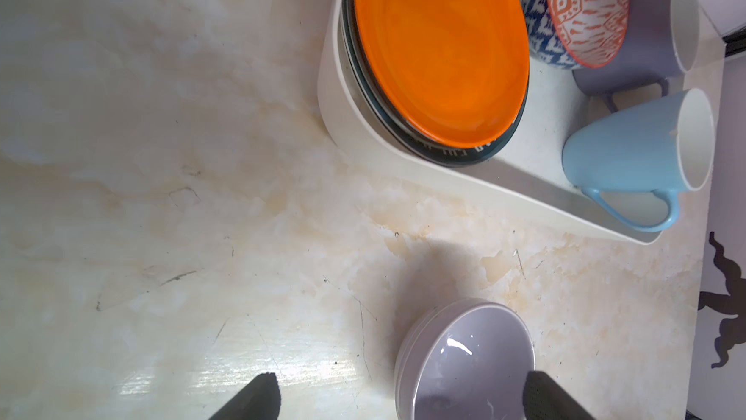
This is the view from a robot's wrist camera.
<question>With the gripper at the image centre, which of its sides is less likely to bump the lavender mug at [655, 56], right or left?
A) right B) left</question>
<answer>B</answer>
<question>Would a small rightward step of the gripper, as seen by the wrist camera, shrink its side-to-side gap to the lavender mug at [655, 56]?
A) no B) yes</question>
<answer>B</answer>
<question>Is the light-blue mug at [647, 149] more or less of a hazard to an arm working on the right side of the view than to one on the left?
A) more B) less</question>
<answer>A</answer>
